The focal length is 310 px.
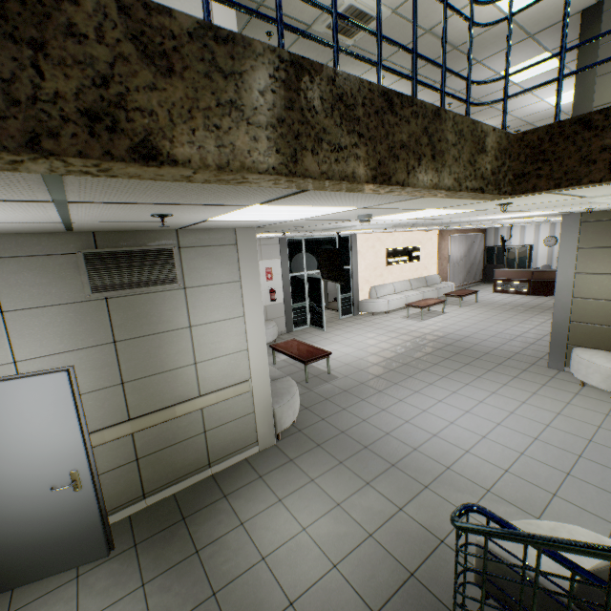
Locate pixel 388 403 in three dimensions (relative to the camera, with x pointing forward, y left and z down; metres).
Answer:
(5.75, -1.55, 1.84)

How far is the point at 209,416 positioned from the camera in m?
4.12

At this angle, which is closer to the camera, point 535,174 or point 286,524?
point 535,174

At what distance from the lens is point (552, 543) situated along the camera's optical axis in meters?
1.68

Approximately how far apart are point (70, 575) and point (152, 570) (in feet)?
2.66

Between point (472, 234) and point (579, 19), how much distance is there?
12640 mm

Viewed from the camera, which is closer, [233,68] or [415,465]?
[233,68]

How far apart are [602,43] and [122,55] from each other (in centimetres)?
838

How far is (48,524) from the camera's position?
288 cm

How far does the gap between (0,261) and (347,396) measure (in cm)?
538

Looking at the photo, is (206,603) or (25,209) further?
(206,603)

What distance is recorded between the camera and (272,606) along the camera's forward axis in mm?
2621

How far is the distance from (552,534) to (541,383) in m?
4.60

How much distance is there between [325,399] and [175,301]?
11.8 ft

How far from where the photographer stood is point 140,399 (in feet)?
11.8

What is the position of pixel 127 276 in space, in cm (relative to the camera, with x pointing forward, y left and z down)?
(334, 194, -32)

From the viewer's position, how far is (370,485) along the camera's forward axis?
12.6 feet

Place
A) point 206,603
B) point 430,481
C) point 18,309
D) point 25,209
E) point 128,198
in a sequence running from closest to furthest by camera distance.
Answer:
1. point 128,198
2. point 25,209
3. point 206,603
4. point 18,309
5. point 430,481

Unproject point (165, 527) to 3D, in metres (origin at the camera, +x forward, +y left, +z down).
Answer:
(3.45, 1.58, 2.50)

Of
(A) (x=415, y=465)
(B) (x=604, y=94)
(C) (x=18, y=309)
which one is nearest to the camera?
(C) (x=18, y=309)

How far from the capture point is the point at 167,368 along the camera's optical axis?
3725 millimetres

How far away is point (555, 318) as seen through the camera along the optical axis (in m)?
6.52

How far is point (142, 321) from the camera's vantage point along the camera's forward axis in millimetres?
3500
